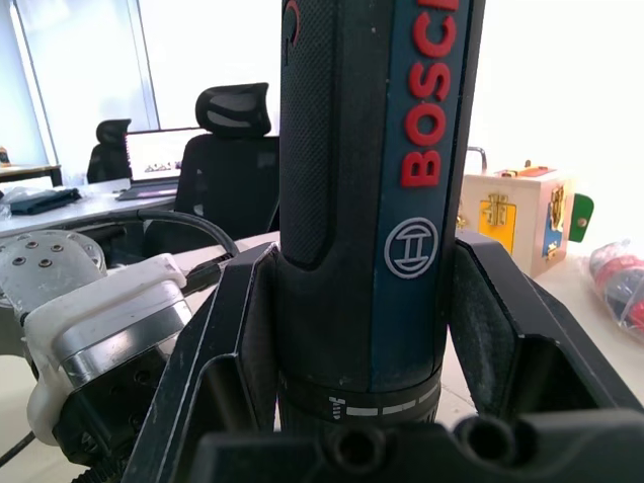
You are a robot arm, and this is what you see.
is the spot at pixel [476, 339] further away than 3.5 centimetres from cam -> Yes
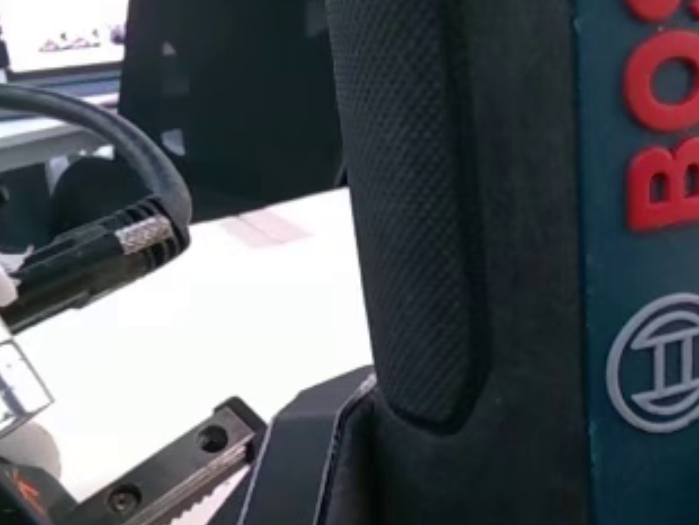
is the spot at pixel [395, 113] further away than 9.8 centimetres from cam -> No
